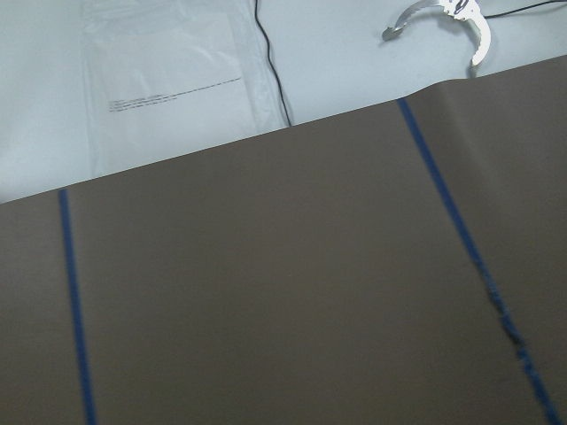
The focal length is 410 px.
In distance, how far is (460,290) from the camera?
40.0 centimetres

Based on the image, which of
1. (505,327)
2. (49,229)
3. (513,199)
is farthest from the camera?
(49,229)

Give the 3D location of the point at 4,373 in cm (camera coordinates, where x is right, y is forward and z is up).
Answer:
(-27.7, 40.7, -15.8)

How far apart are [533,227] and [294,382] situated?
283mm

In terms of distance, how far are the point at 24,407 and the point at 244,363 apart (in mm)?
217

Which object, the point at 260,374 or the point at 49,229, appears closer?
the point at 260,374

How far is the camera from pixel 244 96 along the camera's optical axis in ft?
2.022

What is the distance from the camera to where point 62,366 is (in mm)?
405

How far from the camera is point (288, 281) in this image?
0.415 m

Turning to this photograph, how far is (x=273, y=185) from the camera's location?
1.481 feet

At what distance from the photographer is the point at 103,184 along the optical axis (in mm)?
467

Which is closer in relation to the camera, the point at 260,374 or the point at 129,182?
the point at 260,374

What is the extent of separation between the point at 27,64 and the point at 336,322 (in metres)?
0.645

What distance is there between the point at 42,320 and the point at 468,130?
496 mm

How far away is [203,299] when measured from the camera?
416 mm

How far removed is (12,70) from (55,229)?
381 mm

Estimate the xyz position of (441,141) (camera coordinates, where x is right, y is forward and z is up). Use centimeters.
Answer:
(17.3, 45.3, 8.1)

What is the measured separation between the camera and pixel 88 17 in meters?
0.692

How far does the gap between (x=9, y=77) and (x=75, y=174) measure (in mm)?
230

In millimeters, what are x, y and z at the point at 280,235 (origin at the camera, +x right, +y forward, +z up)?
(-4, 432, -21)

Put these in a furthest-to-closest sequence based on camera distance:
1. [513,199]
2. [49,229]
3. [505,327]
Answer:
[49,229], [513,199], [505,327]

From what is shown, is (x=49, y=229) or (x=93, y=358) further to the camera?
(x=49, y=229)

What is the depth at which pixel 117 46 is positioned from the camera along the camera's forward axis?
26.24 inches
